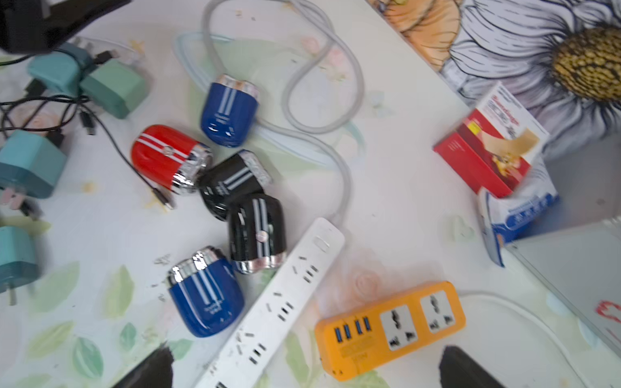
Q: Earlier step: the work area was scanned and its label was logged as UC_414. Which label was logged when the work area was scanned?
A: The label logged for the work area was UC_414.
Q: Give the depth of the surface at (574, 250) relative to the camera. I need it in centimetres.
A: 31.1 cm
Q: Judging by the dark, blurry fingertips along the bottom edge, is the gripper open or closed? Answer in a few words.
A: It looks open
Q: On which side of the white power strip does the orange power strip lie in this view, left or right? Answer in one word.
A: Right
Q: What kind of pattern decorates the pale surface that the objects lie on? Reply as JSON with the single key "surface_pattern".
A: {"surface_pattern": "flowers and leaves"}
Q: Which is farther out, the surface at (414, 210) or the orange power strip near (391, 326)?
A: The surface at (414, 210)
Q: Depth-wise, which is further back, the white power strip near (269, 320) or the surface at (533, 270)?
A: The surface at (533, 270)
